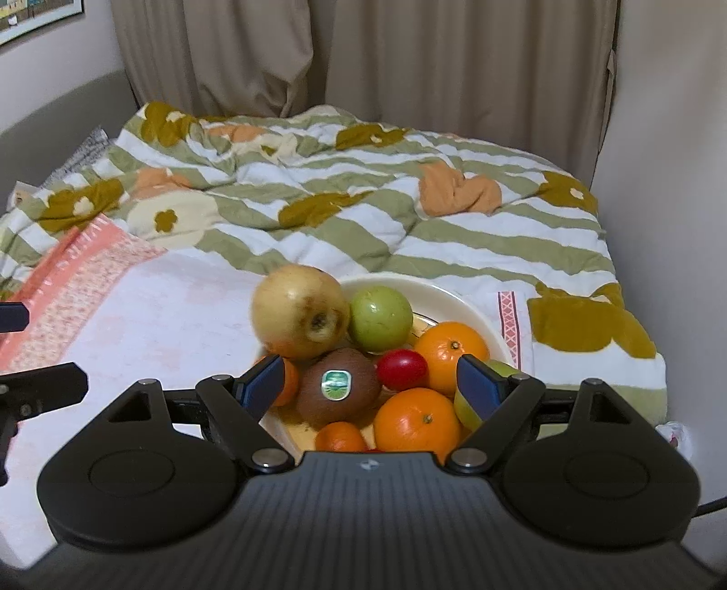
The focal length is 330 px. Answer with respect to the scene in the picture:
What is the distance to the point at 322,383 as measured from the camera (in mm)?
216

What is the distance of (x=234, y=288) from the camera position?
34.5 centimetres

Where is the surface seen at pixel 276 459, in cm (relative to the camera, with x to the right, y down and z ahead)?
(-1.7, 3.5, 5.7)

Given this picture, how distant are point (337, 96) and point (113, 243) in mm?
1081

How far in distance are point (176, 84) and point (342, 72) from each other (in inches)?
31.95

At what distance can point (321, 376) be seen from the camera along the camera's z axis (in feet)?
0.718

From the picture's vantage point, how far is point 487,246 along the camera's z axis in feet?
2.232

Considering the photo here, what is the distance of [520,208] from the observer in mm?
761

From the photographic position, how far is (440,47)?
992 mm

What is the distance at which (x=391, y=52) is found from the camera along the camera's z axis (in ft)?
3.484

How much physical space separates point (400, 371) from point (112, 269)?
1.313 feet

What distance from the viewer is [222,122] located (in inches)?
46.48

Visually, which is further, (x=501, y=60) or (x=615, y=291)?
(x=501, y=60)

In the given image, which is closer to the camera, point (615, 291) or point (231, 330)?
point (231, 330)

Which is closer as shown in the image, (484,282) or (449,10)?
(484,282)

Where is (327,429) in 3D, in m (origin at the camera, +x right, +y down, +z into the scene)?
(-0.026, 0.097, 0.203)

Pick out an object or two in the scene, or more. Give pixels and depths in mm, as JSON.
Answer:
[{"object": "large yellowish round pear", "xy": [299, 313], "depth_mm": 215}, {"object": "small glossy red tomato-like fruit", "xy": [402, 370], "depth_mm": 220}, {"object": "green sticker", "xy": [338, 388], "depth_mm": 213}, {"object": "smooth green apple", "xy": [380, 318], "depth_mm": 251}, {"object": "shallow cream ceramic bowl", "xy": [459, 300], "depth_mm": 285}]

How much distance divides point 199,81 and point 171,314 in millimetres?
1322
